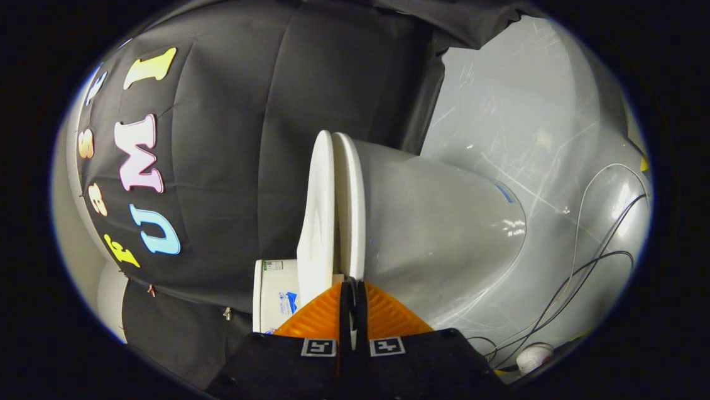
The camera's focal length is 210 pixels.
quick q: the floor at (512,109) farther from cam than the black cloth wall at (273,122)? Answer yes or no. No
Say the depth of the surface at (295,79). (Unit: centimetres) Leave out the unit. 52.8
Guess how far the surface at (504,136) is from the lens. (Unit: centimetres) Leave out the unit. 39.4
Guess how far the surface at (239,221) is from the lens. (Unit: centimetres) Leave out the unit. 74.9
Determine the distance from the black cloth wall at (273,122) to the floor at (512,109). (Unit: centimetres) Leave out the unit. 70.7
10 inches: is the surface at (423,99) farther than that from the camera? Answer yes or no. Yes
